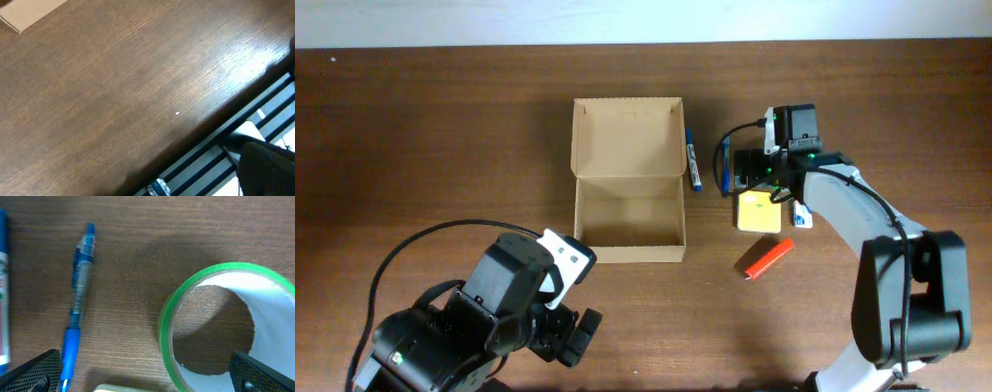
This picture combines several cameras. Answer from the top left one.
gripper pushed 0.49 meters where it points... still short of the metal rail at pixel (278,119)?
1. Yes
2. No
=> 2.
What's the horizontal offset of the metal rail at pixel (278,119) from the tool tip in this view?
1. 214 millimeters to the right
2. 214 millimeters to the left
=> 1.
